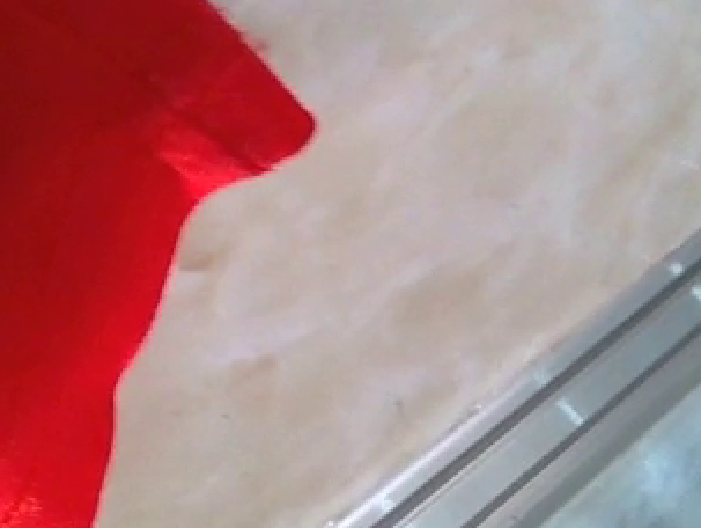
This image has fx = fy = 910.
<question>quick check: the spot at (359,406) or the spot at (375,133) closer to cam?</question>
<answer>The spot at (375,133).</answer>
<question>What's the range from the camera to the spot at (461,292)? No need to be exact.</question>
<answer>17 cm.</answer>
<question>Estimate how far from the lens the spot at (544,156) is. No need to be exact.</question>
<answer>17 cm.</answer>
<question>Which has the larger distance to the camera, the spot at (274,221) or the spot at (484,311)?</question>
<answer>The spot at (484,311).</answer>
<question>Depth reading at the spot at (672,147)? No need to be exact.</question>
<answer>20 cm.</answer>
